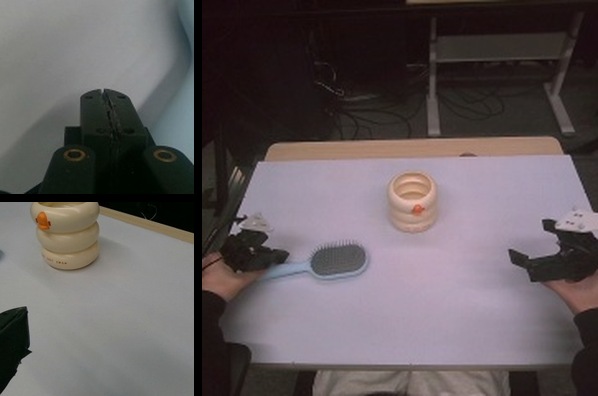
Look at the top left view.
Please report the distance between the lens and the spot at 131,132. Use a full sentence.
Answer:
Along the camera's viewing axis, the spot at 131,132 is 8.1 centimetres out.
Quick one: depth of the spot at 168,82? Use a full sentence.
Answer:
The photo places the spot at 168,82 at a depth of 12.9 centimetres.
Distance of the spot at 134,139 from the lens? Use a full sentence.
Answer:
The depth of the spot at 134,139 is 7.8 centimetres.
